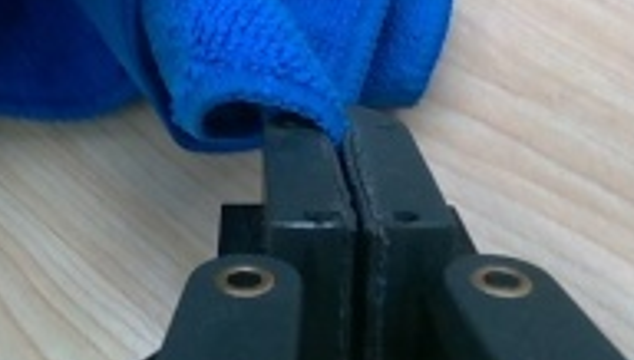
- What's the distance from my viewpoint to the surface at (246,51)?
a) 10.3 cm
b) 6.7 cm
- a) 10.3 cm
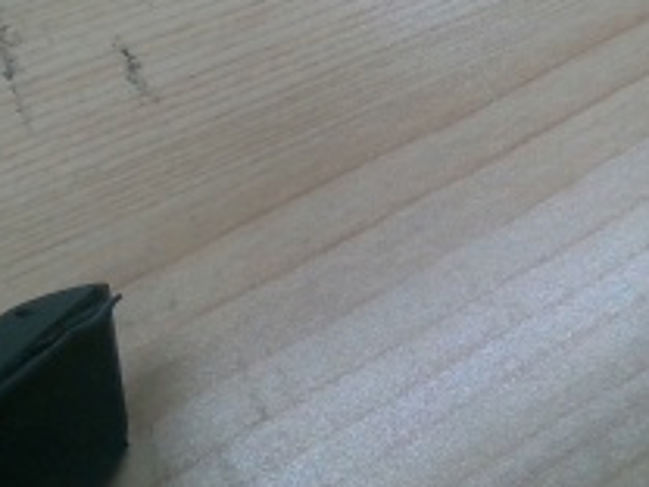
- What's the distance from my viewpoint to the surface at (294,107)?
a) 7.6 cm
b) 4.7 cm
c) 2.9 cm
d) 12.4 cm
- d) 12.4 cm
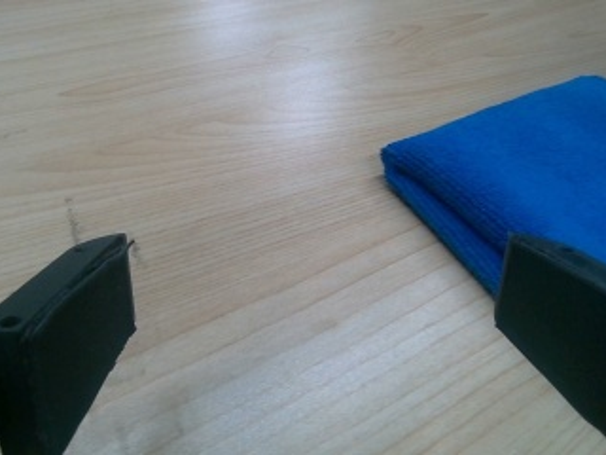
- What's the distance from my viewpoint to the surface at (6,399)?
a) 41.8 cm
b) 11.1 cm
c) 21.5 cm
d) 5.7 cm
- d) 5.7 cm
